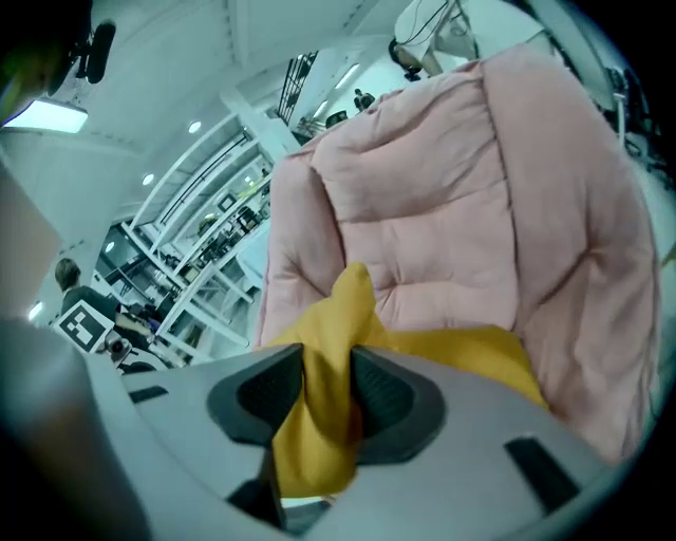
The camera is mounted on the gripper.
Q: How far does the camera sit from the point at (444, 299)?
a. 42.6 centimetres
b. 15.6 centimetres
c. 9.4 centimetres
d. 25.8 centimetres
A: d. 25.8 centimetres
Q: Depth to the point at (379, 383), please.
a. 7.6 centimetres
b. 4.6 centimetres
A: a. 7.6 centimetres
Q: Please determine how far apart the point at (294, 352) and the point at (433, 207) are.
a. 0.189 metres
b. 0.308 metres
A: b. 0.308 metres
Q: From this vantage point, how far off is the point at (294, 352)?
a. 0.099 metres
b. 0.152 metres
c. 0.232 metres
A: a. 0.099 metres
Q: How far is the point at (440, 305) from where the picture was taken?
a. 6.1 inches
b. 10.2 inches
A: b. 10.2 inches
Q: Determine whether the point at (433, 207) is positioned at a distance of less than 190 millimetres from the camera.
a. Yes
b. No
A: b. No
